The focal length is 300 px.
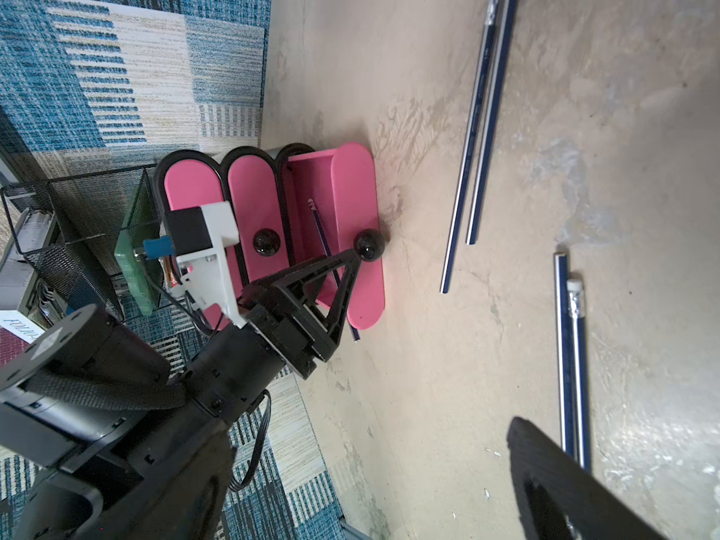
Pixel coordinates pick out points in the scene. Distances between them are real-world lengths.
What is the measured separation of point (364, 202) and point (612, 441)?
9.73 inches

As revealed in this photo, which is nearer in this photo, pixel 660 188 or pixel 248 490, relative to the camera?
pixel 660 188

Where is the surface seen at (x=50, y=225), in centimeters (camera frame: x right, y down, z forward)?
(-51.2, -6.9, 51.5)

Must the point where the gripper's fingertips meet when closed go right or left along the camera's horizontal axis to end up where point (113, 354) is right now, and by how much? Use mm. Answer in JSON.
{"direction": "left", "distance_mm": 148}

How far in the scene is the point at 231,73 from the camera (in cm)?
51.8

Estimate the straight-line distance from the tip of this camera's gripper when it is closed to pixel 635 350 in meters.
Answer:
0.149

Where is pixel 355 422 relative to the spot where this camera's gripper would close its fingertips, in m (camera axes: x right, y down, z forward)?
(-0.010, 0.193, 0.424)

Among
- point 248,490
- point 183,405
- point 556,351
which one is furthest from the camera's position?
point 248,490

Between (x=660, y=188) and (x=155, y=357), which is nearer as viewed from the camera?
(x=660, y=188)

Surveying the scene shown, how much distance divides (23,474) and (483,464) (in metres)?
0.928

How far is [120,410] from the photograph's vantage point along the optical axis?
0.189 metres

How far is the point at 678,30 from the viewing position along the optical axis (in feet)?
0.375

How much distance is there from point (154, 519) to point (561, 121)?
0.213 m

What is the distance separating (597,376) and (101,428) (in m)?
0.293

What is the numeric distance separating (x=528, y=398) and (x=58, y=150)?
0.734 metres

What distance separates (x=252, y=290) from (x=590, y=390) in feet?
0.790

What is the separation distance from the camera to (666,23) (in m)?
0.116

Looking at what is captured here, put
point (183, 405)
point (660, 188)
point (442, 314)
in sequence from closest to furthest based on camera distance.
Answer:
point (660, 188)
point (183, 405)
point (442, 314)

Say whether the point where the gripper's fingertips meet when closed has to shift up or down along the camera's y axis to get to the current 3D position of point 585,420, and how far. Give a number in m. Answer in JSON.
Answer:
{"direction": "down", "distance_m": 0.035}

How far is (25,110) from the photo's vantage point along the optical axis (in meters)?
0.450

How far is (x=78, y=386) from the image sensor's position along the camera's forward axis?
0.570 feet

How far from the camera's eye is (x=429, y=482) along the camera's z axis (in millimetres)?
357

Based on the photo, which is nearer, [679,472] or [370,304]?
[679,472]

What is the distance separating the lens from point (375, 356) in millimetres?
399

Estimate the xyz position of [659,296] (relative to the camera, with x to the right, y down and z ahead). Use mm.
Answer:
(141, 12, 138)

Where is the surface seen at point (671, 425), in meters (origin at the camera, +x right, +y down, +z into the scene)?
(0.154, 0.072, 0.146)

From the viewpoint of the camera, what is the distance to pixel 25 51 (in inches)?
15.74
